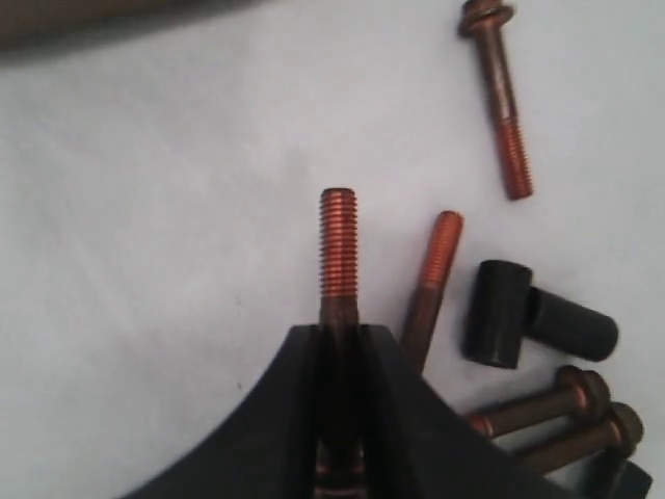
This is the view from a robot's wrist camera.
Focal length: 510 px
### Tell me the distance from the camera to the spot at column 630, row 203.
197 millimetres.

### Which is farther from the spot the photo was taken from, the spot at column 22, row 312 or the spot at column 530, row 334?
The spot at column 530, row 334.

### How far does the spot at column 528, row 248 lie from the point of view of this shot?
182 millimetres.

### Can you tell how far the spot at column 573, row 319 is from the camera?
166 millimetres.

